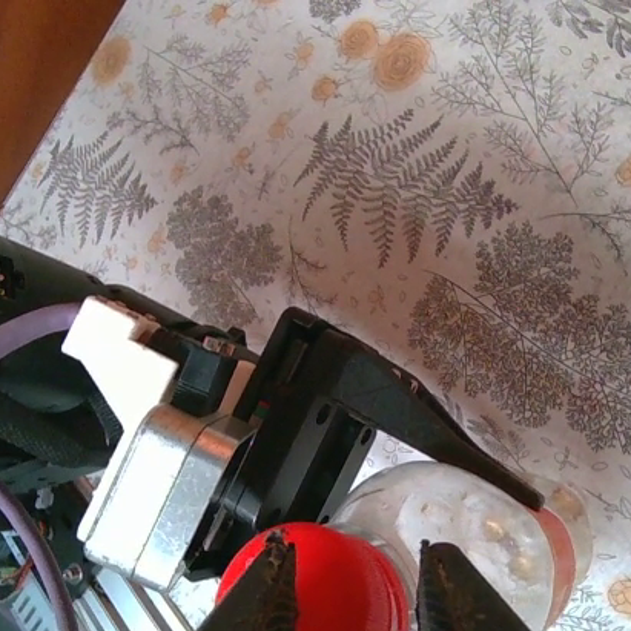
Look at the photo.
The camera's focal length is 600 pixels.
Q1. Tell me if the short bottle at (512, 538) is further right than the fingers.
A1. Yes.

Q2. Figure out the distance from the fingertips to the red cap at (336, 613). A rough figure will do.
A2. Estimated at 1 cm.

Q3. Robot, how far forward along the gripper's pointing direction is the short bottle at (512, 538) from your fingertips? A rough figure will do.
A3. 6 cm from the fingertips.

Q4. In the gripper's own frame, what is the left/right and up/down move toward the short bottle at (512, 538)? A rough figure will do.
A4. The gripper should go 4 cm to the right and 5 cm down.

